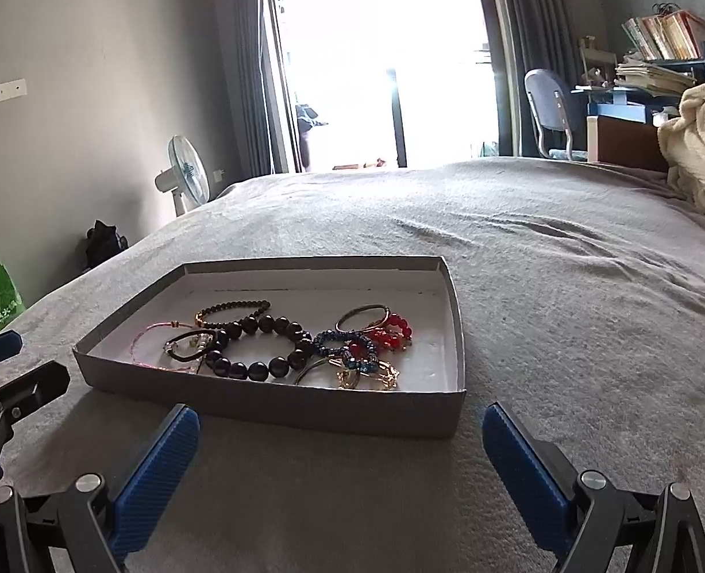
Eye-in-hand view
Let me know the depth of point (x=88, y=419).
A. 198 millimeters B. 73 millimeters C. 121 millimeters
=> A
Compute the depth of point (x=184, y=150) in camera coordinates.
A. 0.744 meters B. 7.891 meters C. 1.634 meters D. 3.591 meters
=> C
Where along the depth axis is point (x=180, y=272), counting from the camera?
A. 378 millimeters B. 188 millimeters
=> A
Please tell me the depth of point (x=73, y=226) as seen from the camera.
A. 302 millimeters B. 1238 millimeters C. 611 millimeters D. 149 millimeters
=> B
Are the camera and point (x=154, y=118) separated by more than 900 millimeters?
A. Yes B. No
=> A
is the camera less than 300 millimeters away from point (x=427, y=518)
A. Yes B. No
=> A
